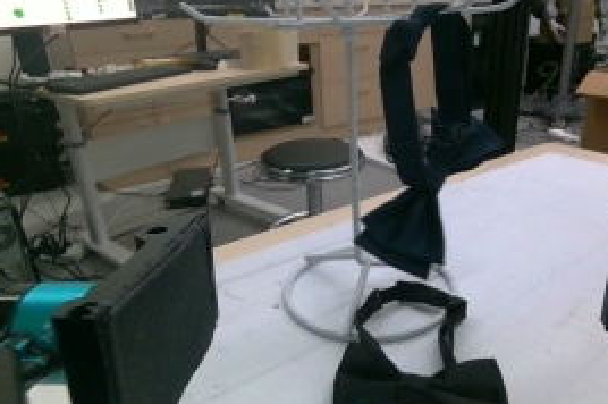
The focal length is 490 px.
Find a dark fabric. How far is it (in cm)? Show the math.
Location: (461, 393)
Endpoints: (349, 345), (497, 367)
Span in the image = √((497 - 349)² + (367 - 345)²) = 150 px
Actual span ≈ 8.9 cm
Distance = focal length · actual span / span in the image = 490 · 8.9 / 150 = 29.1 cm
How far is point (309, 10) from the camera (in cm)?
266.0
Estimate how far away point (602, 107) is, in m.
2.188
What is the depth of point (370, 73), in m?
3.101
